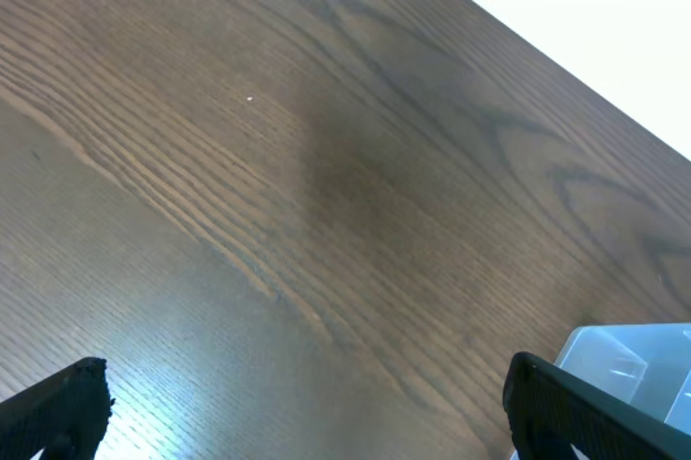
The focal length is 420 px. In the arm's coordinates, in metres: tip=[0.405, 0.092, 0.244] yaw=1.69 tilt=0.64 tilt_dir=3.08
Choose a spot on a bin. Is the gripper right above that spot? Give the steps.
Bin: at (641, 364)
Where the gripper would land: (255, 322)
Offset right in the picture ≈ 0.320 m
Offset up in the picture ≈ -0.033 m
Picture right, in the arm's axes = (cos(yaw), sin(yaw)) = (cos(1.69), sin(1.69)) = (-0.119, 0.993)
Picture up, in the arm's axes = (-sin(yaw), cos(yaw)) = (-0.993, -0.119)
Move = offset right × picture right + offset up × picture up = 0.320 × (-0.119, 0.993) + (-0.033) × (-0.993, -0.119) = (-0.005, 0.322) m
Target = tip + move = (0.405, 0.092) + (-0.005, 0.322) = (0.400, 0.414) m
Length of the move = √((-0.005)² + 0.322²) = 0.322 m
Lined up (within 0.02 m)? 0.322 ≥ 0.02, so no
